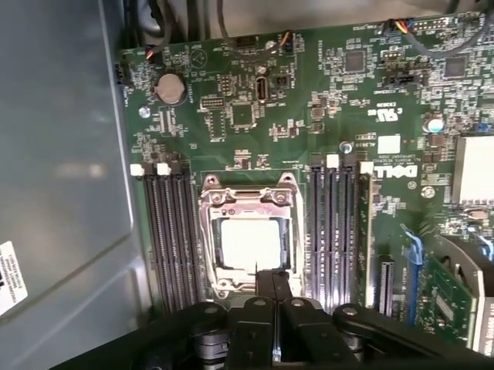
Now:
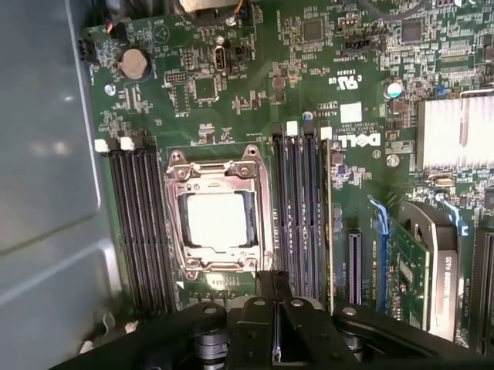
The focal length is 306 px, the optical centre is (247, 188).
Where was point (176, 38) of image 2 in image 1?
[214, 64]
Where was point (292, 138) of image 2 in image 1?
[330, 169]
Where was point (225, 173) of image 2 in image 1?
[261, 200]
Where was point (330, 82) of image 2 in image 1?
[370, 113]
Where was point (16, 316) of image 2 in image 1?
[64, 344]
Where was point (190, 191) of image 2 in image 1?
[225, 216]
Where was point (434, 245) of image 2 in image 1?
[480, 292]
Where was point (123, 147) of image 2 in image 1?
[159, 172]
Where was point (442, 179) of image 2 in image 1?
[476, 211]
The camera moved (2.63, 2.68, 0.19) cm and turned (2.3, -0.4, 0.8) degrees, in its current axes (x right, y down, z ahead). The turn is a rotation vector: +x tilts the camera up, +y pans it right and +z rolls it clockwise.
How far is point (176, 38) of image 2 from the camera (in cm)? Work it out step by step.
In image 1: (214, 64)
Lens distortion: small
With the camera's turn undone = (214, 64) rotated by (-2.3, 0.4, -0.8) degrees = (215, 79)
Parallax in y = 79 - 38 = 41 px
Pixels from centre = 79 - 188 = -109 px
Depth = (focal length * move down - pixels from centre * move ahead) / parallax = (306 * 2.68 - (-109) * 0.19) / 41 = (820.08 - (-20.71)) / 41 = 840.79 / 41 = 20.5 cm
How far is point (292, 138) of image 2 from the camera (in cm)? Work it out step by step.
In image 1: (330, 169)
Lens distortion: small
With the camera's turn undone = (330, 169) rotated by (-2.3, 0.4, -0.8) degrees = (332, 180)
Parallax in y = 180 - 138 = 42 px
Pixels from centre = 180 - 188 = -8 px
Depth = (focal length * move down - pixels from centre * move ahead) / parallax = (306 * 2.68 - (-8) * 0.19) / 42 = (820.08 - (-1.52)) / 42 = 821.6 / 42 = 19.6 cm
